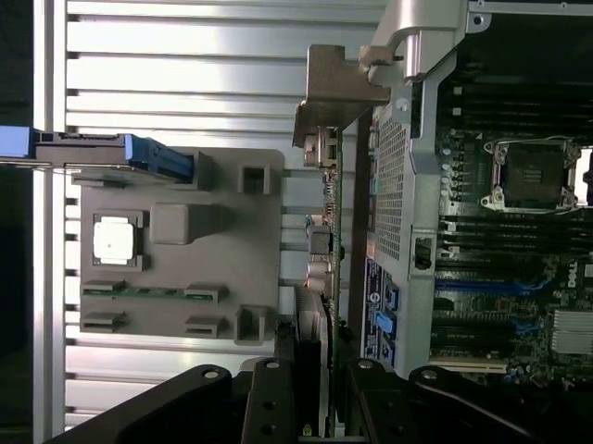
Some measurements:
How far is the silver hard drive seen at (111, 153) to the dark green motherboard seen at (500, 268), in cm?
37.1
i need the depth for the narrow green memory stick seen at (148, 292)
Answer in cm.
38.2
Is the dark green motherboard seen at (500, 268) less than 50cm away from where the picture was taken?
Yep.
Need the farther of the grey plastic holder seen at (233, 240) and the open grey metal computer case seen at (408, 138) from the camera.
grey plastic holder
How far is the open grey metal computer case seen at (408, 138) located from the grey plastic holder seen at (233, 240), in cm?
22.2
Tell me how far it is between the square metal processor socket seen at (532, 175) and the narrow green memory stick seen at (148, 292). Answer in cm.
41.4
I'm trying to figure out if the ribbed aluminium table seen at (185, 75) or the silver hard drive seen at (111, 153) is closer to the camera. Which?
silver hard drive
